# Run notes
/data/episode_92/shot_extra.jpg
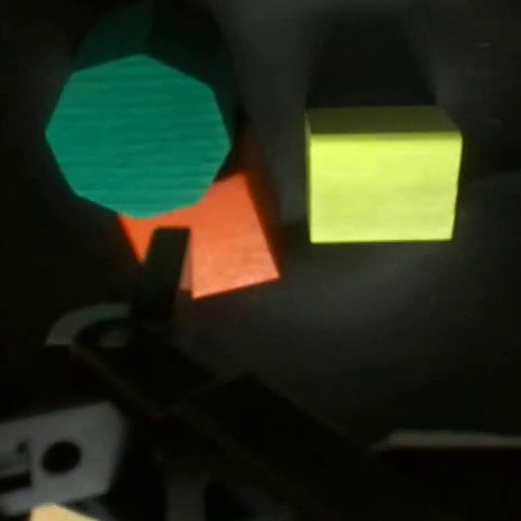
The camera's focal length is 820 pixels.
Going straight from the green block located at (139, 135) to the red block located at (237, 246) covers 4.1cm.
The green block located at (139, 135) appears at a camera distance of 17.3cm.
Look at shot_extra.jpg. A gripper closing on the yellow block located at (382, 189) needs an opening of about 3.5cm.
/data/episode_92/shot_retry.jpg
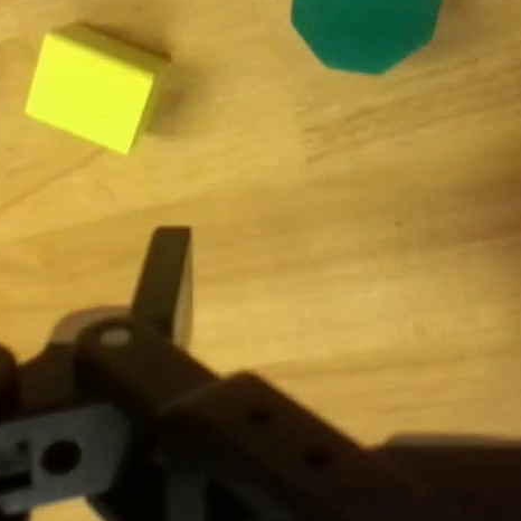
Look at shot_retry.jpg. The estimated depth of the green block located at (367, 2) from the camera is 20.9cm.
